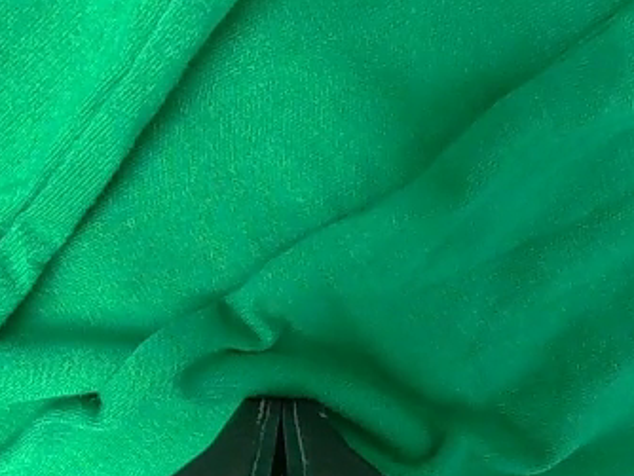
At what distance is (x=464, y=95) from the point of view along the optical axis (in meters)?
0.127

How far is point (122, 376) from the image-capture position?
0.143 m

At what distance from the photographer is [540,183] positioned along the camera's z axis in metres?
0.128

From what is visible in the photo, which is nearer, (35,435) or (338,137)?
(338,137)

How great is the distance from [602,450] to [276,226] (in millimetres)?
78

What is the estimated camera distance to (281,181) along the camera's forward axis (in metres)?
0.128

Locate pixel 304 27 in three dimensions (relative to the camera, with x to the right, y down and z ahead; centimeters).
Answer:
(-0.2, -3.4, 12.3)

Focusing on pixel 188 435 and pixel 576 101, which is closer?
pixel 576 101

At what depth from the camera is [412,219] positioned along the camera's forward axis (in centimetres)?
12.8

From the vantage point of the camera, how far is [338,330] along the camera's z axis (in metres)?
0.138

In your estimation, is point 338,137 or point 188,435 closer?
point 338,137

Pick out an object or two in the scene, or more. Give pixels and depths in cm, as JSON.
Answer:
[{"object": "green t-shirt", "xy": [251, 124], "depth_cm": 12.7}]

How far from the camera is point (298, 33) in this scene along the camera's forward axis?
12.3cm

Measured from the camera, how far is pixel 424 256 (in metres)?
0.130

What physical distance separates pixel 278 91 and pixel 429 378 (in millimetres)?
60

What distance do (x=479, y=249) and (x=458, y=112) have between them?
24 millimetres

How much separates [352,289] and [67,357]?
5.8 cm

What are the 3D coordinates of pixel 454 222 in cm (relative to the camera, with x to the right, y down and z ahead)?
(2.3, -0.2, 12.9)
